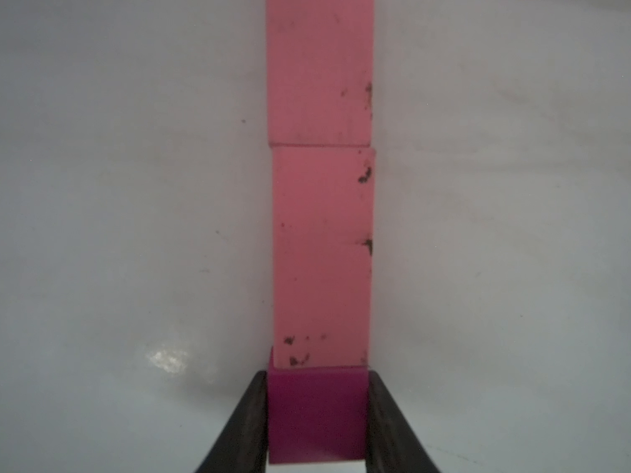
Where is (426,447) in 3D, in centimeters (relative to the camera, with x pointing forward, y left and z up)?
(10.6, -4.1, -7.4)

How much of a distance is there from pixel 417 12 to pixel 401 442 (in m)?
0.11

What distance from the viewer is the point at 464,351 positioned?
10.2cm

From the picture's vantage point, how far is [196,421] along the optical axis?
9.9 centimetres

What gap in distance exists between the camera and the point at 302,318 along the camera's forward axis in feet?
0.26

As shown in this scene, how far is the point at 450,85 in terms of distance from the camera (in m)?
0.09

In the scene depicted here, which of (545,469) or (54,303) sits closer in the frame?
(54,303)

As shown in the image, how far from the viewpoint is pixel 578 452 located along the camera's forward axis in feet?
0.36

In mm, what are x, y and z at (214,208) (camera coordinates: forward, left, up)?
(89, 32, 8)

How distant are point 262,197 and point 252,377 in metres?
0.06

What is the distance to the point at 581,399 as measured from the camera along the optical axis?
10.7 cm

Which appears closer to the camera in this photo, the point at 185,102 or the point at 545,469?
the point at 185,102

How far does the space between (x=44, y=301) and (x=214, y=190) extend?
63 mm

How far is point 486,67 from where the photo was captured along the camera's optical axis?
8.8 cm

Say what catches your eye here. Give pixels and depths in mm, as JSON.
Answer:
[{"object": "small magenta block", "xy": [316, 412], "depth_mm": 82}]

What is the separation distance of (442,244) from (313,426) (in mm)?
67

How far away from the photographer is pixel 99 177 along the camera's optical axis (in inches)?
3.34

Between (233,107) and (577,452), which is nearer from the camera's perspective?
(233,107)
